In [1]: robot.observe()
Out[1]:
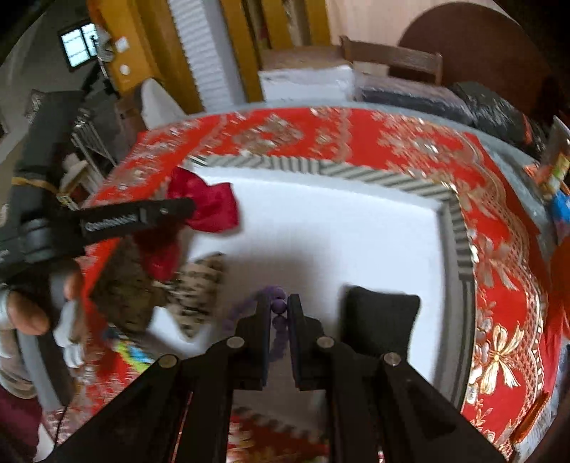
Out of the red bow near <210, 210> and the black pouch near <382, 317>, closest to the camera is the black pouch.
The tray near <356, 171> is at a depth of 20.2 centimeters.
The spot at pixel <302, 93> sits 48.6 centimeters from the camera.
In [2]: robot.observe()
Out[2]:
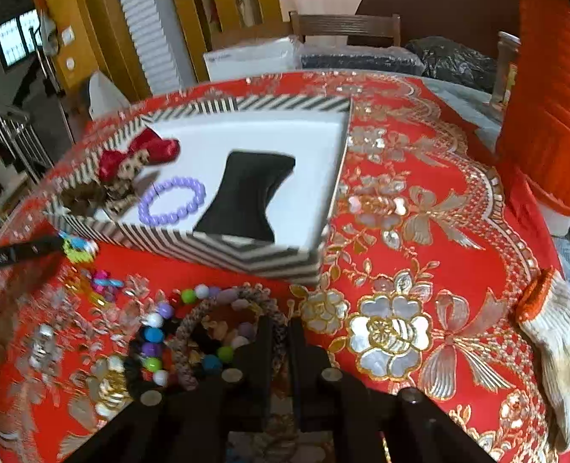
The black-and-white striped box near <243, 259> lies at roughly 14.7 centimeters from the camera.
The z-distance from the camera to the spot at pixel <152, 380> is 11.5 centimeters.
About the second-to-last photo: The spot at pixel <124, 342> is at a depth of 15.9 centimeters.
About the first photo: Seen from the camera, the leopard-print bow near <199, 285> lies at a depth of 15.7 centimeters.
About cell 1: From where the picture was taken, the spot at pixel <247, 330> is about 8.8 centimeters away.
